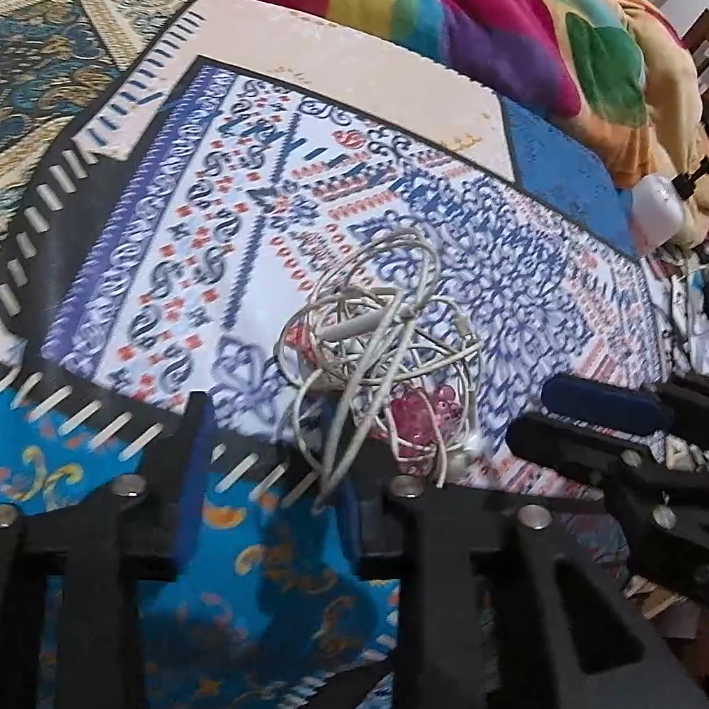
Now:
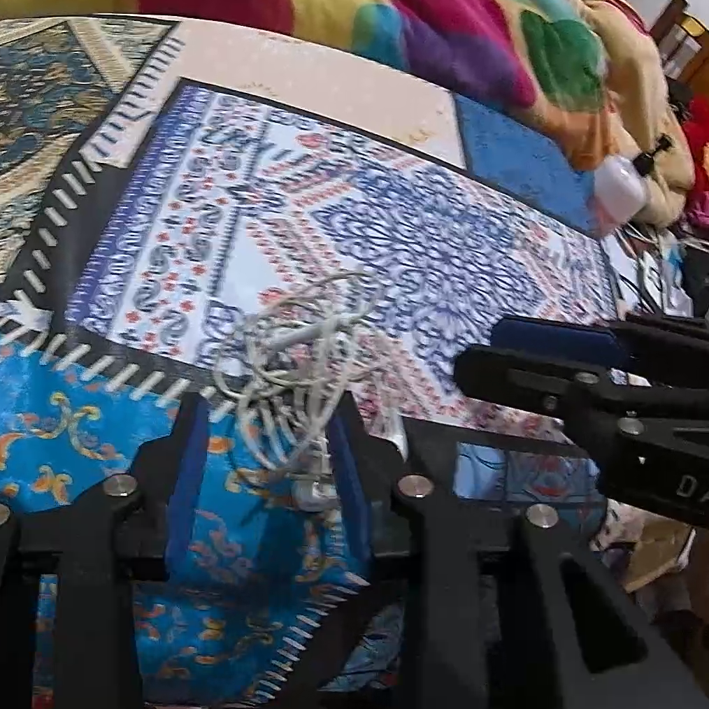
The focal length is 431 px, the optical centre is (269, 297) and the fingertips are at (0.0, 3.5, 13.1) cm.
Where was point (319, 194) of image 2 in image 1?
[358, 203]
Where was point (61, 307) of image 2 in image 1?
[38, 337]
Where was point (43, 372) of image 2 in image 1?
[14, 418]
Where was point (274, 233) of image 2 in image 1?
[303, 251]
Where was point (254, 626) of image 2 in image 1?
[253, 684]
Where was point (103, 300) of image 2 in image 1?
[89, 330]
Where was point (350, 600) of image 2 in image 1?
[359, 667]
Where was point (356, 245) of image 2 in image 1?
[399, 270]
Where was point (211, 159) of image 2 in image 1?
[230, 154]
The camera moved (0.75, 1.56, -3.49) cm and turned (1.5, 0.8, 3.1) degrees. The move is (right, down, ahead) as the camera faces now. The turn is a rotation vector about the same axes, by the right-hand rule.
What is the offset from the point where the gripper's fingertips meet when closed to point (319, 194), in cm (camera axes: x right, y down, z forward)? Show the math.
In image 1: (358, 203)
Lens distortion: small
Corrected for the turn = (358, 203) rotated by (-1.5, -0.8, -3.1) degrees = (346, 211)
Shift in x = 346 - 319 = 27 px
Pixels from centre = 346 - 269 = 77 px
Depth = (focal length · move right - pixels from centre · move ahead) / shift = (431 · 0.75 - 77 · (-3.49)) / 27 = (323.25 - (-268.73)) / 27 = 591.98 / 27 = 21.9 cm
Right of the camera ≈ 2.6 cm
Down from the camera ≈ -5.4 cm
From the fingertips = (right, down, depth) - fingertips = (2.6, -5.4, 21.9) - (0.0, 3.5, 13.1) = (2.6, -8.9, 8.8) cm
If I closed now, would that point be between the fingertips? no
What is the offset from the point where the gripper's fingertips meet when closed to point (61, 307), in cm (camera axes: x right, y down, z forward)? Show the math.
In image 1: (38, 337)
Lens distortion: too large to triangulate
Depth ≈ 15.8 cm
Right of the camera ≈ -8.3 cm
Down from the camera ≈ 0.4 cm
From the fingertips = (right, down, depth) - fingertips = (-8.3, 0.4, 15.8) - (0.0, 3.5, 13.1) = (-8.3, -3.1, 2.7) cm
If I closed now, would that point be between the fingertips? no
